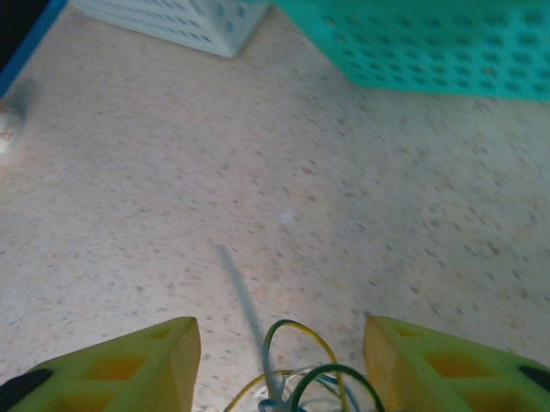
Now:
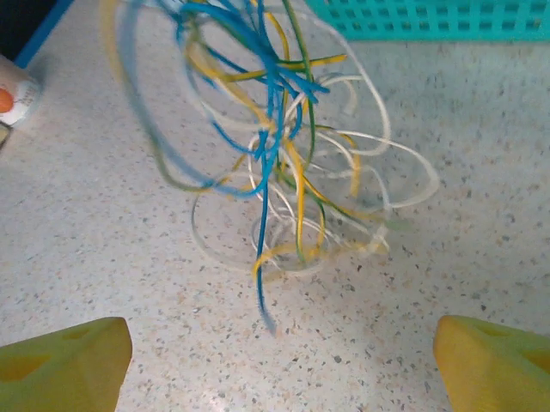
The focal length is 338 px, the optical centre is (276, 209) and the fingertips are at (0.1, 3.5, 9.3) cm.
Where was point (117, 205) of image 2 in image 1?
[106, 267]
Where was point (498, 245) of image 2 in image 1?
out of view
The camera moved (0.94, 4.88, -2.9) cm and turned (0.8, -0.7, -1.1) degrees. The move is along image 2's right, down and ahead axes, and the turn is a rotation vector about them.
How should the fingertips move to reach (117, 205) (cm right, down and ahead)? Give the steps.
Match in image 1: (106, 267)
Lens distortion: small
Without the rotation = (106, 267) rotated by (-0.8, 0.7, 1.1) degrees = (110, 268)
Parallax in y = 268 - 205 = 63 px
Pixels from centre = 268 - 209 = 59 px
Depth = (focal length * move down - pixels from centre * move ahead) / parallax = (338 * 4.88 - 59 * (-2.9)) / 63 = (1649.44 - (-171.1)) / 63 = 1820.54 / 63 = 28.9 cm
Right of the camera = (x - centre x) * depth / focal length = (117 - 276) * 28.9 / 338 = -13.6 cm
Down from the camera = (y - centre y) * depth / focal length = (205 - 209) * 28.9 / 338 = -0.3 cm
From the fingertips = (right, down, depth) - fingertips = (-13.6, -0.3, 28.9) - (0.1, 3.5, 9.3) = (-13.7, -3.8, 19.6) cm
Between the fingers? no
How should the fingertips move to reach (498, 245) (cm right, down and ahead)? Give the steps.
Match in image 1: out of view, so can't triangulate
Depth by eye: about 15.9 cm
Right of the camera: about 10.6 cm
Down from the camera: about 1.7 cm
From the fingertips = (right, down, depth) - fingertips = (10.6, 1.7, 15.9) - (0.1, 3.5, 9.3) = (10.5, -1.8, 6.6) cm
Between the fingers? no
